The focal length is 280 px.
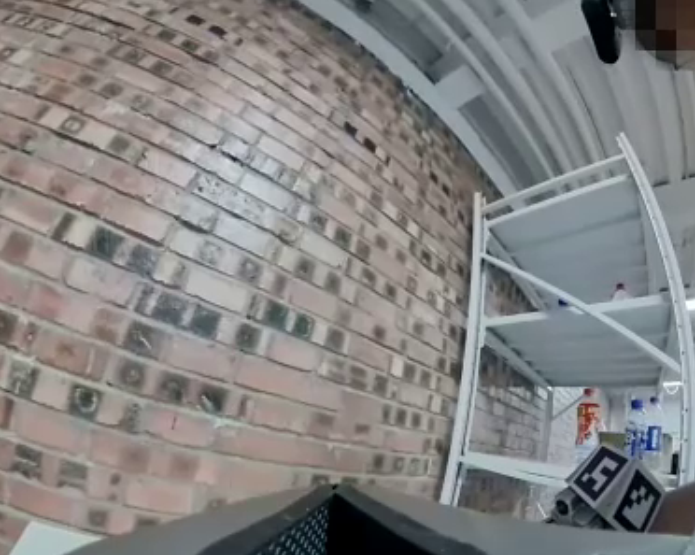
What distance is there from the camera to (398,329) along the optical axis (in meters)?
0.727

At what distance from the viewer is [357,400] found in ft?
1.935

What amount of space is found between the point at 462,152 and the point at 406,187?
617mm

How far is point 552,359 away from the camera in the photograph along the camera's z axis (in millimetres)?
996

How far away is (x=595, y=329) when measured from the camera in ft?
2.303

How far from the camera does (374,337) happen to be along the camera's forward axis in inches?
26.35

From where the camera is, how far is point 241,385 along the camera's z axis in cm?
45.3

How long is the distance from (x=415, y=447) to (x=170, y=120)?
97.4cm

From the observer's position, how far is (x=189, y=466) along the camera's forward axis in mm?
355

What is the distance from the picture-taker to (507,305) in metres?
1.216

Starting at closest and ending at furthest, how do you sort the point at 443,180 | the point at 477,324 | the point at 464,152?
the point at 477,324 → the point at 443,180 → the point at 464,152

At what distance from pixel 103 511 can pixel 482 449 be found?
113.8cm

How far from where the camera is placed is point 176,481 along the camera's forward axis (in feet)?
1.094

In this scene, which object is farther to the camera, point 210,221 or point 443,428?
point 443,428

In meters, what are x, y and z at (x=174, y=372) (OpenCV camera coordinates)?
(-0.283, 0.146, 0.393)

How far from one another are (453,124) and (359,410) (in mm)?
1397

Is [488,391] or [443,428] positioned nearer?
[443,428]

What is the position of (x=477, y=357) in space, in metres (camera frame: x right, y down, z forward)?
(0.414, 0.242, 0.822)

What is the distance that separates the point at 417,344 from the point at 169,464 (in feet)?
2.137

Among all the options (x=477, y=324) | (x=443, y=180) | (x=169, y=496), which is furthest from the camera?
(x=443, y=180)

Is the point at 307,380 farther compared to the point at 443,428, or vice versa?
the point at 443,428

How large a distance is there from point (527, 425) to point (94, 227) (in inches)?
69.48

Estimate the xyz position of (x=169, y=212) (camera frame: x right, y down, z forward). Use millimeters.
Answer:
(-318, -129, 464)
